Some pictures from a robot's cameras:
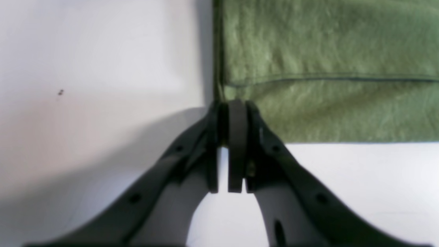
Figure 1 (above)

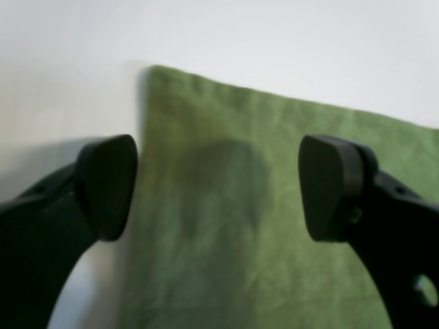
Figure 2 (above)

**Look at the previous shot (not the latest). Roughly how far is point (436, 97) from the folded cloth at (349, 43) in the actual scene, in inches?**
2.7 in

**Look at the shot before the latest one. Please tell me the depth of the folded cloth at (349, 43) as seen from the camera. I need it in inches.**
5.0 in

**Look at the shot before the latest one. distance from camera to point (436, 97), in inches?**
5.1 in

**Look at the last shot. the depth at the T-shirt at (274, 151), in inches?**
5.4 in

